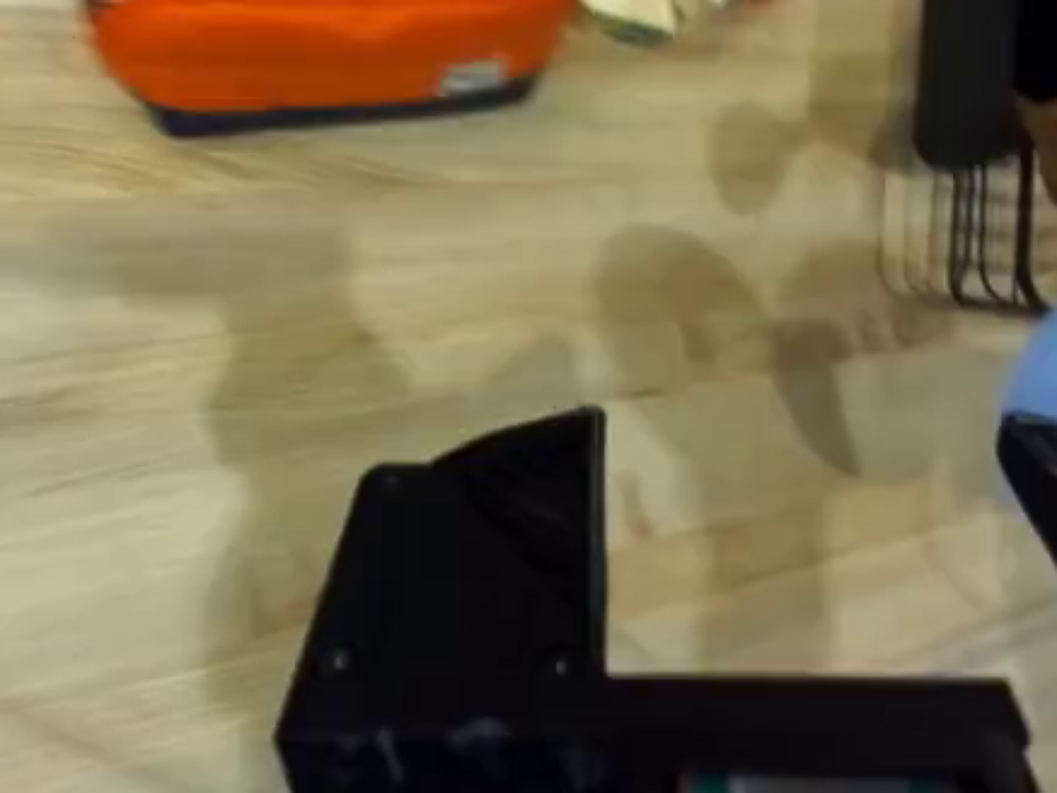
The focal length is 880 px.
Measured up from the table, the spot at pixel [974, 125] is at 3.6 inches.
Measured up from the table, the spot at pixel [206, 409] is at 0.0 inches.
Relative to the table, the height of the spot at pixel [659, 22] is 1.2 inches.
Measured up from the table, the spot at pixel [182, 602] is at 0.0 inches.
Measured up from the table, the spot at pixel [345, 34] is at 3.5 inches.
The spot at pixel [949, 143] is 2.5 inches above the table.
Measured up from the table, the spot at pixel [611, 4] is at 1.2 inches.
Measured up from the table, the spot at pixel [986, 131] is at 3.8 inches.
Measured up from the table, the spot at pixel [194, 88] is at 2.0 inches.
